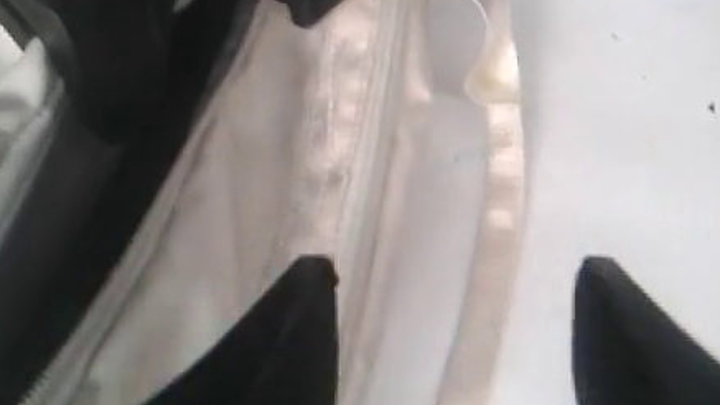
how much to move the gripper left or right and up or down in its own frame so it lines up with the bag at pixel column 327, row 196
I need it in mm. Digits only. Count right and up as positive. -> [-38, -43]
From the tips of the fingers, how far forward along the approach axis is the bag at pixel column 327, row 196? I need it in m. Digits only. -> 0.121
